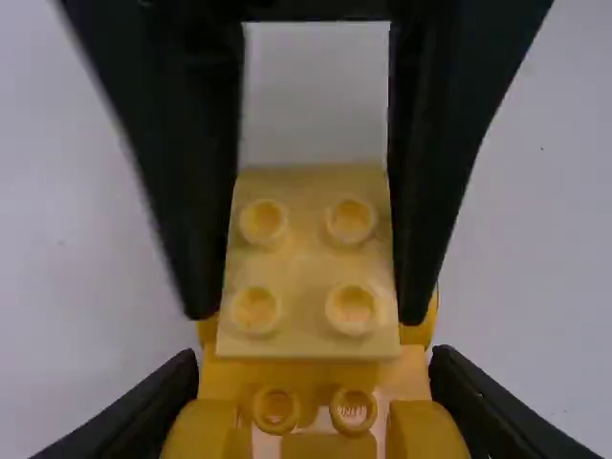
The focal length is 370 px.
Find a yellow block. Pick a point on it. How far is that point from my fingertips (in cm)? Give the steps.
Where the fingertips would meet: at (316, 368), depth ≈ 9.5 cm
Yellow block: at (309, 287), depth ≈ 7.7 cm
Forward = object depth - fingertip depth = 7.7 - 9.5 = -1.8 cm
Right of the fingertips ≈ -0.1 cm
Down from the fingertips ≈ -2.3 cm
Distance = √(forward² + right² + down²) = √((-1.8)² + (-0.1)² + (-2.3)²) = 2.9 cm
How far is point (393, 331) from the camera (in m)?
0.073
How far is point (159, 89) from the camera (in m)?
0.056
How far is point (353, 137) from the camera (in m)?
0.151
